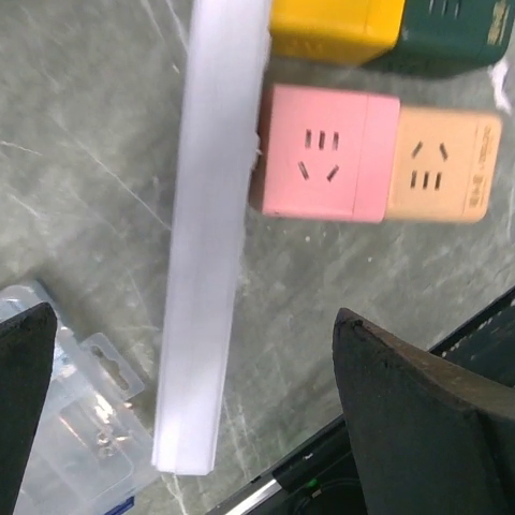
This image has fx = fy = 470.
**Question:** Give the along-axis distance from the fingertip plane to the white power strip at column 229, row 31. Answer in cm. Digits only.
**Answer:** 10.2

**Question:** Please check if the fingers are aligned to the white power strip within 2.1 centimetres. Return a boolean.
**Answer:** False

